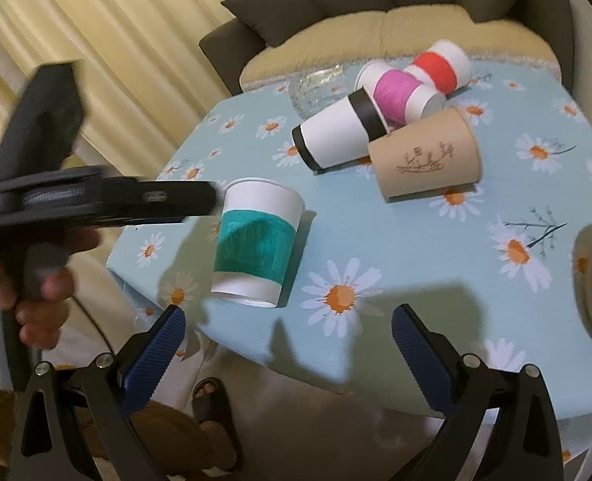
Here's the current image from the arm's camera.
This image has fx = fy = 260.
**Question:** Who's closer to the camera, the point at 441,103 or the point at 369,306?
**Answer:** The point at 369,306.

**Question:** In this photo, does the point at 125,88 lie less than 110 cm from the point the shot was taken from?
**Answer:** Yes.

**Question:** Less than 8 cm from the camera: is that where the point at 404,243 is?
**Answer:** No.

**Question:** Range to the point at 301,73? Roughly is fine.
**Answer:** 74 cm.

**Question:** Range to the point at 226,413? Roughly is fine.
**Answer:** 55 cm.

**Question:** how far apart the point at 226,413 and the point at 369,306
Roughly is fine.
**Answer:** 60 cm.

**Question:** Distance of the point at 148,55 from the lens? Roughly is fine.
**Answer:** 72 cm.

